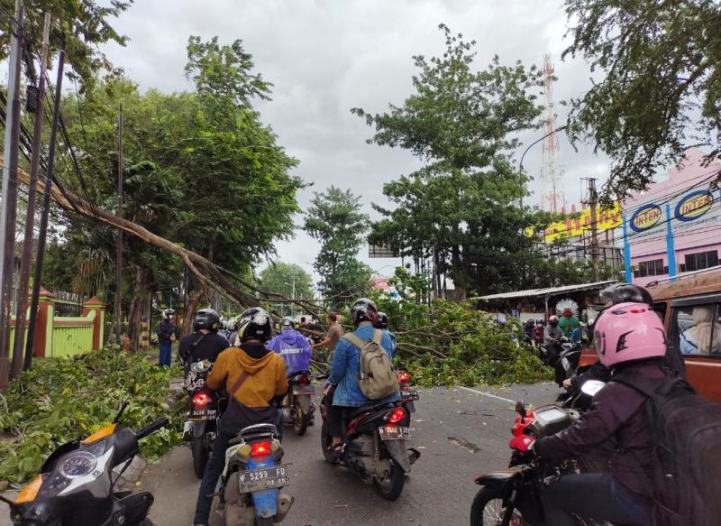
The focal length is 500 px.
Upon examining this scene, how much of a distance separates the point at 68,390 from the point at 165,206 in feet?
32.3

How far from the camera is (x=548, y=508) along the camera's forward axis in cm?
243

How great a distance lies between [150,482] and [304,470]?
5.00 feet

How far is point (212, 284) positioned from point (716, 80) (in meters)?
10.3

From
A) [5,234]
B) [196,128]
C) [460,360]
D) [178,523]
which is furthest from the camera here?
[196,128]

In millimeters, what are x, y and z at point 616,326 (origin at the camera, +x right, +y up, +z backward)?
(1073, -264, -2102)

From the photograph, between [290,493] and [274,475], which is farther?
[290,493]

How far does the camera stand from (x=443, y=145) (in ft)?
95.0

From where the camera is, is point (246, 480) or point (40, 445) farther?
point (40, 445)

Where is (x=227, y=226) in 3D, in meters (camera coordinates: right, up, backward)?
(-5.41, 1.47, -20.45)

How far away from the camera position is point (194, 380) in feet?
18.0

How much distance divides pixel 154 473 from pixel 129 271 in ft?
53.4

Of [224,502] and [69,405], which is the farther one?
[69,405]

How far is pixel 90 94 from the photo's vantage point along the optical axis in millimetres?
10719

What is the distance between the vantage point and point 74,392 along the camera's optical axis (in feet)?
24.7

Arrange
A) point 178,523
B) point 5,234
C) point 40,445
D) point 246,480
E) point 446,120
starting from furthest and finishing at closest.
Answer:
1. point 446,120
2. point 5,234
3. point 40,445
4. point 178,523
5. point 246,480

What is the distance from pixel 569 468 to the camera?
8.81 feet

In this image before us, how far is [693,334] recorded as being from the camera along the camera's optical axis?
4.53 m

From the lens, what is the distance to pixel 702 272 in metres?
5.03

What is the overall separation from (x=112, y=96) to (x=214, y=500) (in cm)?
935

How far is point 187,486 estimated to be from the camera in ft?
15.8

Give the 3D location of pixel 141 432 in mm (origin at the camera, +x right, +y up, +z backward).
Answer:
(-1110, -857, -2539)

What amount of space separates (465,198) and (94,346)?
62.2 feet
